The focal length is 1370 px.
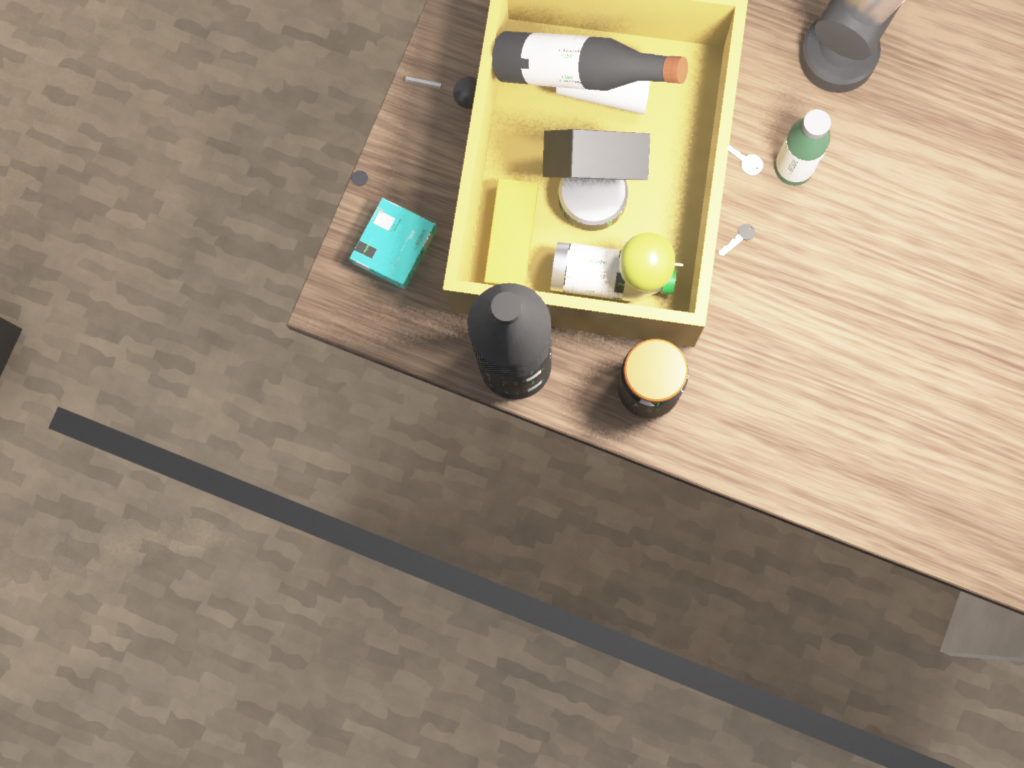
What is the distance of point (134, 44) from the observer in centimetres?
266.5

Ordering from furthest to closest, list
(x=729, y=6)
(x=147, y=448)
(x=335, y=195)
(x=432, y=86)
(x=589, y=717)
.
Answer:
(x=335, y=195), (x=589, y=717), (x=432, y=86), (x=729, y=6), (x=147, y=448)

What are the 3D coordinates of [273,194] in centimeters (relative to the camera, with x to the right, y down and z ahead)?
(-45.4, -36.1, 260.4)

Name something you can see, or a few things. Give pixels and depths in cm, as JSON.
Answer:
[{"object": "box", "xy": [596, 154], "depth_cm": 155.8}, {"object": "jar", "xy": [652, 378], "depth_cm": 153.6}]

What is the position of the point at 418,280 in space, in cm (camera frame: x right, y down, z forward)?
(-11.5, -12.8, 168.9)

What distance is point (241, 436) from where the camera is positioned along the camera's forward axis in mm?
2526

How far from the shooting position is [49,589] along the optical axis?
248.9 cm

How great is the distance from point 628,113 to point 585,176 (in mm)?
198

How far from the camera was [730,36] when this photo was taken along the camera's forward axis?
1629 mm

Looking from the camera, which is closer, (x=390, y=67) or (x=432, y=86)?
(x=432, y=86)

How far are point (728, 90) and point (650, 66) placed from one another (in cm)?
12.0

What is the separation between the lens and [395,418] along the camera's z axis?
2.522 metres

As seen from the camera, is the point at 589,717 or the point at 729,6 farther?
the point at 589,717

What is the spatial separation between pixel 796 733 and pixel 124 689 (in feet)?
3.931

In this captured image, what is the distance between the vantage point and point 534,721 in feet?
7.945

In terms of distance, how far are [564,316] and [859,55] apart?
1.507ft

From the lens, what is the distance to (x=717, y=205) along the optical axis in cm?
156.9

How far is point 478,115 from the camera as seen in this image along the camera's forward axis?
1.597 metres
